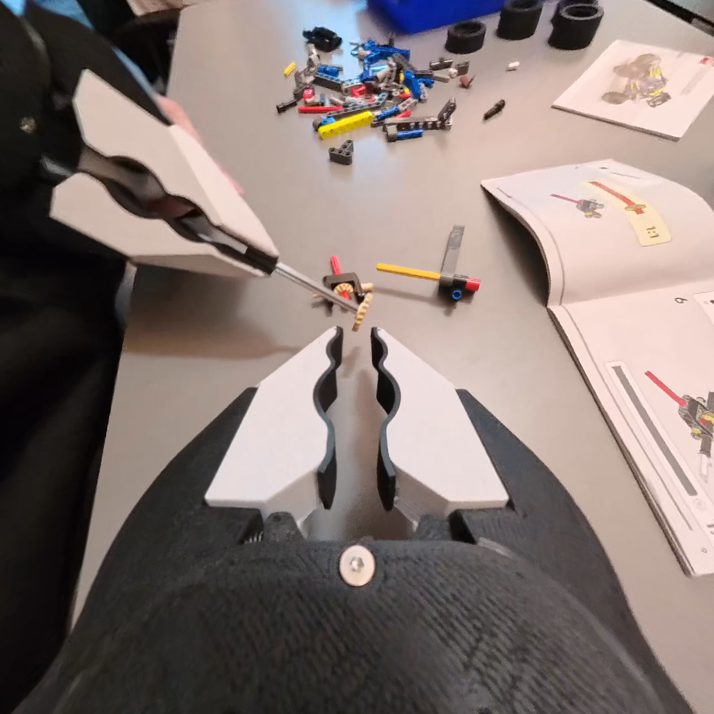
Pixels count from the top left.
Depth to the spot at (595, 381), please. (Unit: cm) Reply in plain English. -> Estimated at 16.1 cm.
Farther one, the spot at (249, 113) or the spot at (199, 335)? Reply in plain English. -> Probably the spot at (249, 113).
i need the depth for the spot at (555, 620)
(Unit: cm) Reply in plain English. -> About 4.4 cm from the camera.
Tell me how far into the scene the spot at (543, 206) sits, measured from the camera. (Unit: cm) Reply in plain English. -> Estimated at 19.9 cm.
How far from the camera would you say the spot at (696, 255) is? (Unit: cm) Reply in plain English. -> Maybe 17.7 cm.
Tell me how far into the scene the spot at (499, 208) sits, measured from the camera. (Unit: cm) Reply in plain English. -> The spot at (499, 208) sits about 22.8 cm away.
